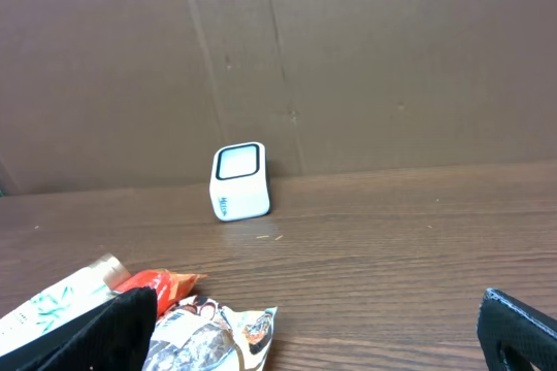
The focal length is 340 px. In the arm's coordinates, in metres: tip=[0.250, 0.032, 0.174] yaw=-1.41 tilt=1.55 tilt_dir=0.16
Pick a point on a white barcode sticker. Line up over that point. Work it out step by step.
White barcode sticker: pixel (178, 325)
Spot straight below the gripper: below the image
Offset right in the image ~ -0.144 m
Offset up in the image ~ 0.139 m
Image right, in the arm's axes = (cos(yaw), sin(yaw)) = (cos(-1.41), sin(-1.41)) = (0.160, -0.987)
Image up, in the arm's axes = (-sin(yaw), cos(yaw)) = (0.987, 0.160)
Move = offset right * image right + offset up * image up = -0.144 * (0.160, -0.987) + 0.139 * (0.987, 0.160) = (0.114, 0.164) m
Target = tip + move = (0.250, 0.032) + (0.114, 0.164) = (0.364, 0.196) m
Distance to move = sqrt(0.114**2 + 0.164**2) = 0.200 m
Lined up already (within 0.02 m)? 0.200 >= 0.02, so no
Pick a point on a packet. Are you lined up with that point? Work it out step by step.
Packet: pixel (208, 338)
Spot straight below the gripper: below the image
Offset right in the image ~ -0.112 m
Offset up in the image ~ 0.122 m
Image right, in the arm's axes = (cos(yaw), sin(yaw)) = (cos(-1.41), sin(-1.41)) = (0.160, -0.987)
Image up, in the arm's axes = (-sin(yaw), cos(yaw)) = (0.987, 0.160)
Move = offset right * image right + offset up * image up = -0.112 * (0.160, -0.987) + 0.122 * (0.987, 0.160) = (0.102, 0.130) m
Target = tip + move = (0.250, 0.032) + (0.102, 0.130) = (0.352, 0.162) m
Distance to move = sqrt(0.102**2 + 0.130**2) = 0.165 m
Lined up (within 0.02 m)? 0.165 >= 0.02, so no
